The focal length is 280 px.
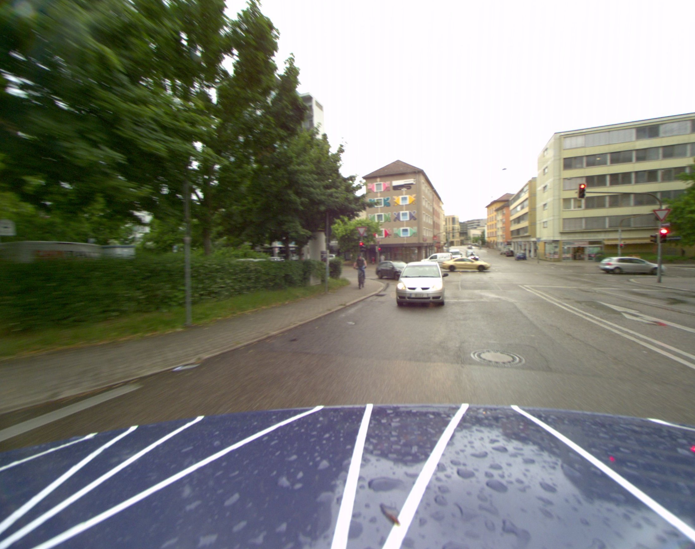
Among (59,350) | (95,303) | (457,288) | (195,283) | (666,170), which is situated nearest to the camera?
(59,350)

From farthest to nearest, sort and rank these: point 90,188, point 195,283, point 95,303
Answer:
point 195,283 → point 95,303 → point 90,188

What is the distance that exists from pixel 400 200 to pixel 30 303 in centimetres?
4743

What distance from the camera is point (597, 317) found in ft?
24.4

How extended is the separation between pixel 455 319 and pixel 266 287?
775 centimetres

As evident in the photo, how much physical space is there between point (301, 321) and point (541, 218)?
181ft

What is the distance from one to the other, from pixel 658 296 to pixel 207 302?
1762 cm

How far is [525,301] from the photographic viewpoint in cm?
1024

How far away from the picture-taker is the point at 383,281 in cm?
2284

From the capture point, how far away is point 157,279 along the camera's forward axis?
7645 millimetres

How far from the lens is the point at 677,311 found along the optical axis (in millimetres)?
7903

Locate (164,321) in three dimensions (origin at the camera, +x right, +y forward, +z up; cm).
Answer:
(-439, 731, -113)

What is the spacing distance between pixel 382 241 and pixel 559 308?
42401 mm

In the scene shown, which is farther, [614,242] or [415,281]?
[614,242]

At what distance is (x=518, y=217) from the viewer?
67902mm

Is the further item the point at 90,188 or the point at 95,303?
the point at 95,303

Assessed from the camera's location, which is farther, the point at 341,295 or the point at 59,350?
the point at 341,295

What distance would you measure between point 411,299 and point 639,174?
47996 mm

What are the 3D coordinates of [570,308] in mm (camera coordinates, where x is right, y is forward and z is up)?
(7353, 8728, -1108)

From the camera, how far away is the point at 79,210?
806cm

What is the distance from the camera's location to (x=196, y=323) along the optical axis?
757cm

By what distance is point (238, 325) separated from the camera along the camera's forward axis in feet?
25.1

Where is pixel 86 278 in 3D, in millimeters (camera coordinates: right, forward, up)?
(-5361, 6347, -69)
